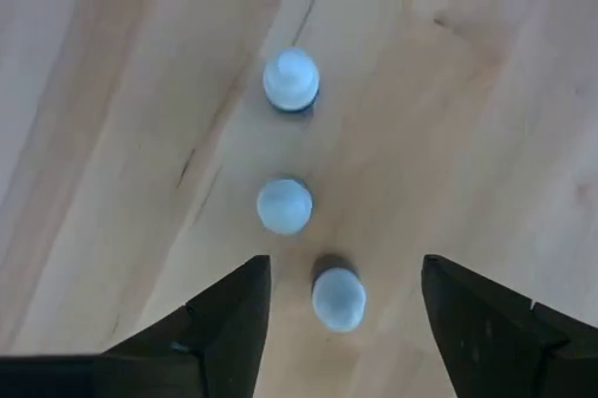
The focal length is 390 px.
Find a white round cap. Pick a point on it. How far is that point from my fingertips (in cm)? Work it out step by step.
Where the fingertips would meet: pixel (357, 278), depth ~ 10.9 cm
White round cap: pixel (290, 74), depth ~ 11.0 cm
Forward = object depth - fingertip depth = 11.0 - 10.9 = 0.1 cm
Right of the fingertips ~ -1.9 cm
Down from the fingertips ~ -5.8 cm
Total distance = sqrt(forward**2 + right**2 + down**2) = sqrt(0.1**2 + (-1.9)**2 + (-5.8)**2) = 6.1 cm
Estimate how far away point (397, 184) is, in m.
0.15
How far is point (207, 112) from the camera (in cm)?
15.1
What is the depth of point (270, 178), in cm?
15.3
